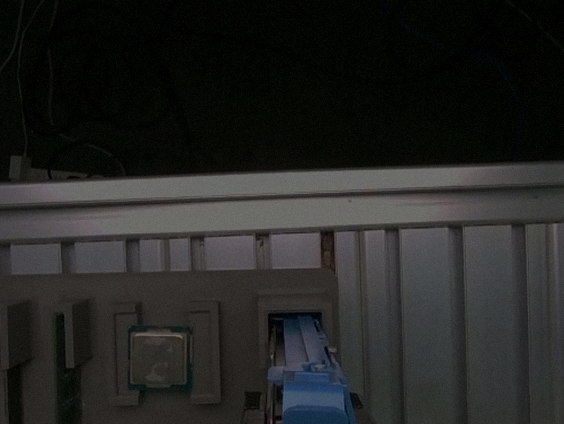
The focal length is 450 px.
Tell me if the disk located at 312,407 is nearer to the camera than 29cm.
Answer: Yes
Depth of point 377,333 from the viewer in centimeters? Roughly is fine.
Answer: 27cm
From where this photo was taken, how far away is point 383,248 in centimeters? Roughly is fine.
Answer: 27cm
